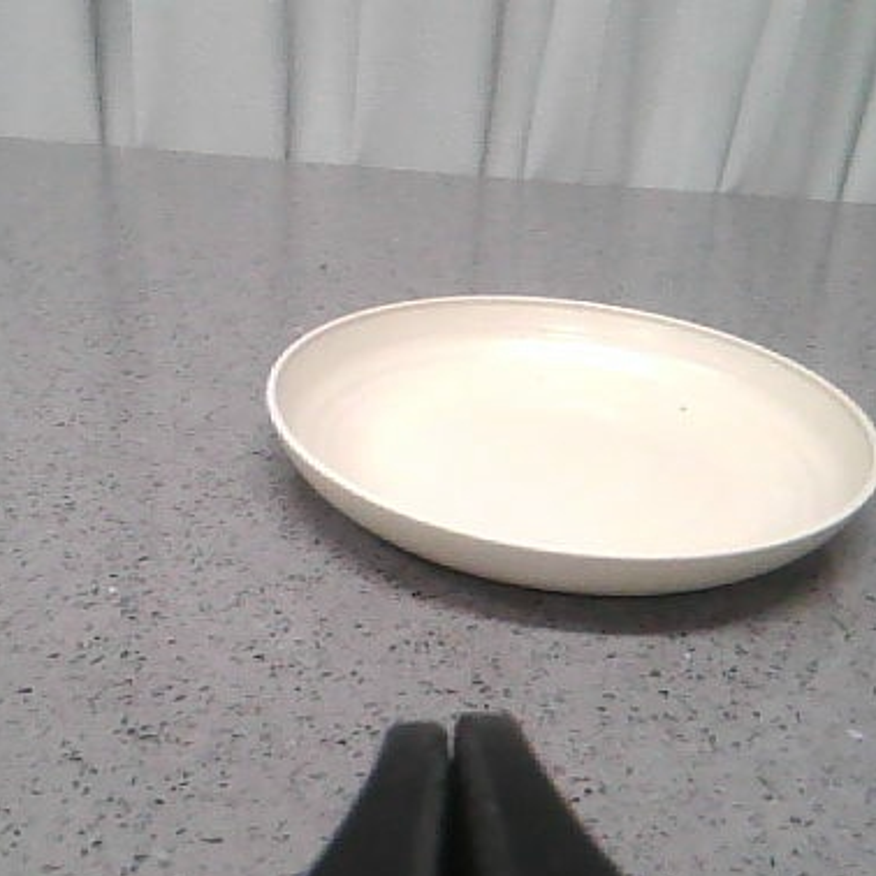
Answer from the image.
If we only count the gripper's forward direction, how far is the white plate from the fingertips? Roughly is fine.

28cm

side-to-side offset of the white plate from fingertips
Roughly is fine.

4cm to the right

